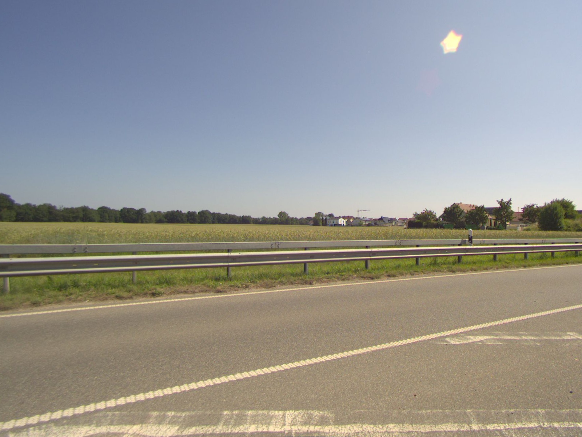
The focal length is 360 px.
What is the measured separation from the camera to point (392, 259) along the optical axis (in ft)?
36.5

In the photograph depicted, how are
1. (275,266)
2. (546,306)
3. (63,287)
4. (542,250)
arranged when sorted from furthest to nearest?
(542,250) → (275,266) → (63,287) → (546,306)

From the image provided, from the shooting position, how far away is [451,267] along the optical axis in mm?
10482

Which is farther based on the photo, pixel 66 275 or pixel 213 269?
pixel 213 269

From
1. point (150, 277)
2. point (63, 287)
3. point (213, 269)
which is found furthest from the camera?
point (213, 269)

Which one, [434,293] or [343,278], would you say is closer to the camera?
[434,293]

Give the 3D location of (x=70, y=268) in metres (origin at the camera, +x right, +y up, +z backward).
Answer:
(-3.96, -0.87, -6.72)

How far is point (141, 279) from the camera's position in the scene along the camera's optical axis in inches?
298

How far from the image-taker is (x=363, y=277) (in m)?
8.80

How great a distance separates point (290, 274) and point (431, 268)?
4368 mm

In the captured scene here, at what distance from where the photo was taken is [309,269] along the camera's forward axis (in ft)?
31.2

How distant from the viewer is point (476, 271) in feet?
33.7

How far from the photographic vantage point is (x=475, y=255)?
1386 centimetres

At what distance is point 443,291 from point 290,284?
325 cm

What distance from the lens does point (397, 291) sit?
284 inches

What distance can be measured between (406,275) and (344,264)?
5.95 ft

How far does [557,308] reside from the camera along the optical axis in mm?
5879

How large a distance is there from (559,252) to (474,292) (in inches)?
431

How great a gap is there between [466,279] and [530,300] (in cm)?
212

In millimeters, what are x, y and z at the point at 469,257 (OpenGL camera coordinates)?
(6765, -1409, -13134)

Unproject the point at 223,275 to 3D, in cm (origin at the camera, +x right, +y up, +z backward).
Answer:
(-152, -125, -824)

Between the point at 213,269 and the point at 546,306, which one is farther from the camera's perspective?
the point at 213,269

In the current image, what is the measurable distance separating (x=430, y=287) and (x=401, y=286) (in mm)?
671
